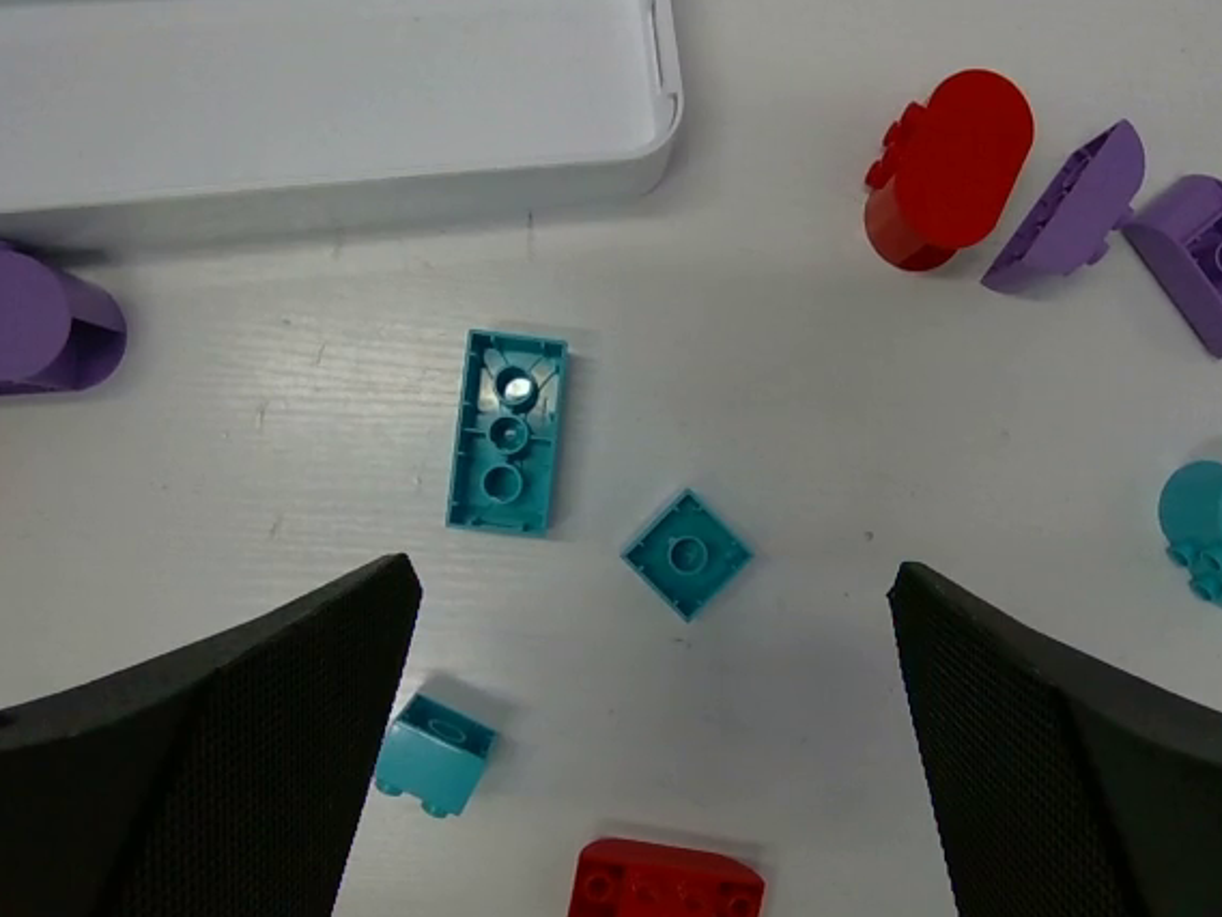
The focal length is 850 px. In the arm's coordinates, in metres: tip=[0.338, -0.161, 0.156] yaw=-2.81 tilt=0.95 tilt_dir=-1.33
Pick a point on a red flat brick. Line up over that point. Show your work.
Red flat brick: pixel (665, 903)
Spot straight below the gripper: (619, 551)
Gap right in the picture ≈ 0.017 m
Gap up in the picture ≈ -0.115 m
Picture right, in the arm's axes = (cos(yaw), sin(yaw)) = (cos(-2.81), sin(-2.81)) = (-0.946, -0.326)
Picture up, in the arm's axes = (-sin(yaw), cos(yaw)) = (0.326, -0.946)
Move = gap right × picture right + gap up × picture up = 0.017 × (-0.946, -0.326) + (-0.115) × (0.326, -0.946) = (-0.054, 0.103) m
Target = tip + move = (0.338, -0.161) + (-0.054, 0.103) = (0.284, -0.058) m
Length of the move = √((-0.054)² + 0.103²) = 0.116 m
Already lined up (within 0.02 m)? 0.116 ≥ 0.02, so no
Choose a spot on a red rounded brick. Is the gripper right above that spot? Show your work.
Red rounded brick: pixel (951, 164)
Spot straight below the gripper: (619, 551)
Gap right in the picture ≈ 0.105 m
Gap up in the picture ≈ 0.127 m
Picture right, in the arm's axes = (cos(yaw), sin(yaw)) = (cos(-2.81), sin(-2.81)) = (-0.946, -0.326)
Picture up, in the arm's axes = (-sin(yaw), cos(yaw)) = (0.326, -0.946)
Move = gap right × picture right + gap up × picture up = 0.105 × (-0.946, -0.326) + 0.127 × (0.326, -0.946) = (-0.058, -0.154) m
Target = tip + move = (0.338, -0.161) + (-0.058, -0.154) = (0.280, -0.315) m
Length of the move = √((-0.058)² + (-0.154)²) = 0.165 m
Lined up (within 0.02 m)? 0.165 ≥ 0.02, so no
